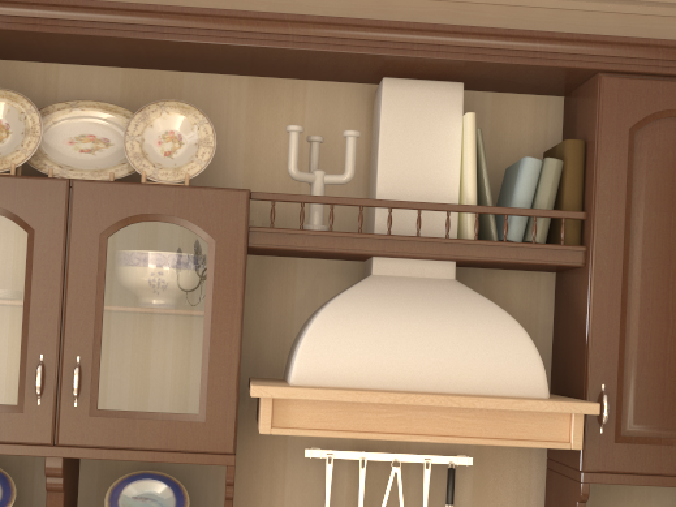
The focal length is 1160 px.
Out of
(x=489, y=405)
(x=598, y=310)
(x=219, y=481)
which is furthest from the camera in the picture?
(x=219, y=481)

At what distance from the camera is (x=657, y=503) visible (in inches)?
117

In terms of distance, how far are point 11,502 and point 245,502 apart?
574 millimetres

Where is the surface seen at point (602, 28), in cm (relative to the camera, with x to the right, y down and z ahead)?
(68, -58, 302)

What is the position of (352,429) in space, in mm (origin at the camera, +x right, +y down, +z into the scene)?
(31, 382, 2494)

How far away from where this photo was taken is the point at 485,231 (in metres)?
2.82

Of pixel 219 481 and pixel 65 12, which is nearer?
pixel 65 12

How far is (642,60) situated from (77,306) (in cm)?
141

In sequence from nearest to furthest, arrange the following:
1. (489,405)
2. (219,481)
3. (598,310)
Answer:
(489,405), (598,310), (219,481)

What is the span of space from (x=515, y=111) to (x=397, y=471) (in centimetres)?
96

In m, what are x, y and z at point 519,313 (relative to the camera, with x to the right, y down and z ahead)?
(0.46, 0.15, 2.96)

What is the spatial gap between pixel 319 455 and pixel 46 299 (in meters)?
0.79

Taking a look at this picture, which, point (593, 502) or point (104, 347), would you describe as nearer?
point (104, 347)

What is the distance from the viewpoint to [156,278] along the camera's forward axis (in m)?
2.60

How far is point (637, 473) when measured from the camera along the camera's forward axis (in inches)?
105

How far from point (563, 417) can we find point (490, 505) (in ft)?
1.60

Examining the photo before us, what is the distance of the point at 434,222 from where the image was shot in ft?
9.11

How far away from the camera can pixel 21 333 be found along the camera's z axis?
256 cm

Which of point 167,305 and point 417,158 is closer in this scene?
point 167,305

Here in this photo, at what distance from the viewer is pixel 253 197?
2.67 meters

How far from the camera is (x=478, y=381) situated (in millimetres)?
2574

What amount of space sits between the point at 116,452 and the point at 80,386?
0.17 meters

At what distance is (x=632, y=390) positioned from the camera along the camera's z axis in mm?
2675
